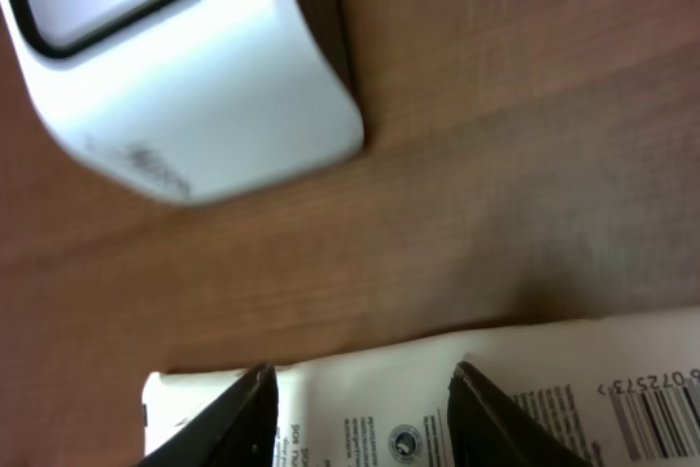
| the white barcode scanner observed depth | 4.7 inches |
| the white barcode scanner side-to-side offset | 1.9 inches left |
